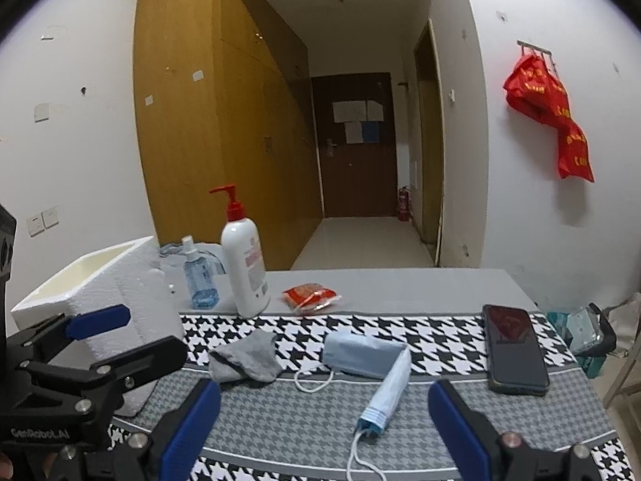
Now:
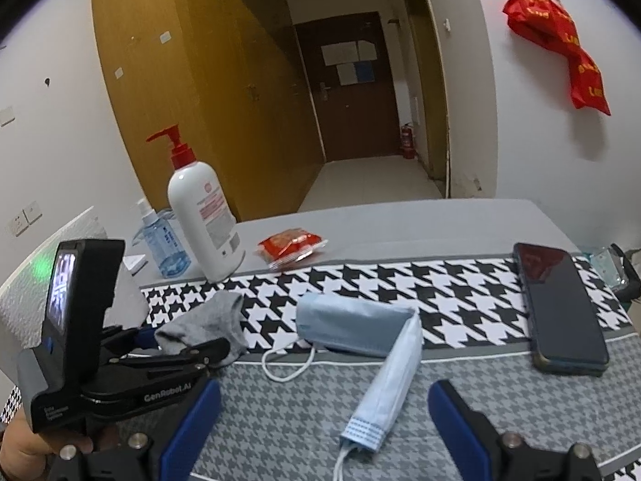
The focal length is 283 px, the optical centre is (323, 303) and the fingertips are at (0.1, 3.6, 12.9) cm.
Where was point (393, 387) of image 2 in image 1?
[394, 388]
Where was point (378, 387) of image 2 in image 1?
[384, 388]
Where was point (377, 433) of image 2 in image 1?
[382, 418]
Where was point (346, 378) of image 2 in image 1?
[356, 391]
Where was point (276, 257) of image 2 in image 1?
[300, 304]
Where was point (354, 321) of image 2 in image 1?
[366, 351]
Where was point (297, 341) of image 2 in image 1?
[319, 366]
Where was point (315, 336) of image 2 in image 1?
[336, 362]
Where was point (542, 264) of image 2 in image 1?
[504, 320]
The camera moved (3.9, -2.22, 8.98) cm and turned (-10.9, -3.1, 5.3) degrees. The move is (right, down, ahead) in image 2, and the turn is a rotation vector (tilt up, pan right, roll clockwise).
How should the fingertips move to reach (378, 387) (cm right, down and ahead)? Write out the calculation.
Same point in image 1: (384, 388)
Lens distortion: small
Without the rotation = (384, 388) rotated by (10.9, 3.1, -5.3) degrees = (403, 326)
Parallax in y = 326 - 387 = -61 px
Pixels from centre = 326 - 303 = 23 px
Depth = (focal length × move down - pixels from centre × move ahead) / parallax = (283 × (-2.22) - 23 × 8.98) / (-61) = (-628.26 - 206.54) / (-61) = -834.8 / (-61) = 13.7 cm
Right of the camera ≈ 2.8 cm
Down from the camera ≈ 4.2 cm
From the fingertips = (right, down, depth) - fingertips = (2.8, 4.2, 13.7) - (0.1, 3.6, 12.9) = (2.7, 0.6, 0.8) cm
Is that point where the fingertips would close? maybe
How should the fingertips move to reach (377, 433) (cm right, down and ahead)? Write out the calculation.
Same point in image 1: (382, 418)
Lens distortion: large, but it has little effect on this depth
Without the rotation = (382, 418) rotated by (10.9, 3.1, -5.3) degrees = (402, 354)
Parallax in y = 354 - 433 = -79 px
Pixels from centre = 354 - 303 = 51 px
Depth = (focal length × move down - pixels from centre × move ahead) / parallax = (283 × (-2.22) - 51 × 8.98) / (-79) = (-628.26 - 457.98) / (-79) = -1086.24 / (-79) = 13.7 cm
Right of the camera ≈ 2.8 cm
Down from the camera ≈ 6.8 cm
From the fingertips = (right, down, depth) - fingertips = (2.8, 6.8, 13.7) - (0.1, 3.6, 12.9) = (2.7, 3.2, 0.8) cm
Is that point where the fingertips would close? no
